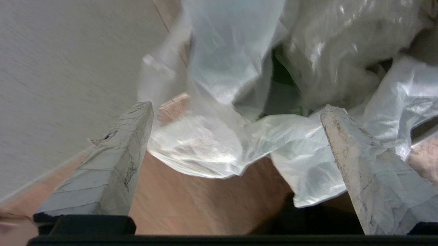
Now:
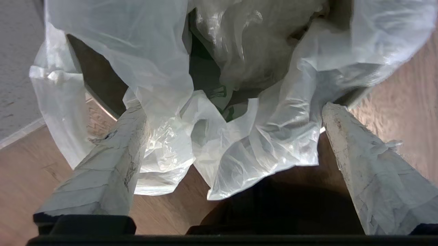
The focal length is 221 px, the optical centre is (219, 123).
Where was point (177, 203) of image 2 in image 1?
[225, 215]
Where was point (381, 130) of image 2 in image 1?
out of view
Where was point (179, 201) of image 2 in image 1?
[228, 213]
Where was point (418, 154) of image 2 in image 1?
out of view
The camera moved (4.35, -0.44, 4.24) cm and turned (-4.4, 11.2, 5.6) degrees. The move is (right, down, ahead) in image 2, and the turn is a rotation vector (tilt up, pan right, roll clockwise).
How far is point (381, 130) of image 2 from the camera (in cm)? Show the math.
In image 1: out of view, so can't triangulate
Depth ~ 44.5 cm
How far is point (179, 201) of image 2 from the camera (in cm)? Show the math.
In image 1: (228, 213)
Lens distortion: small
Corrected for the turn = (228, 213) rotated by (4.4, -11.2, -5.6) degrees = (193, 195)
Parallax in x = 193 - 179 = 14 px
Pixels from centre = 193 - 219 = -26 px
Depth = (focal length * move right - pixels from centre * move ahead) / parallax = (221 * 4.35 - (-26) * 4.24) / 14 = (961.35 - (-110.24)) / 14 = 1071.59 / 14 = 76.5 cm
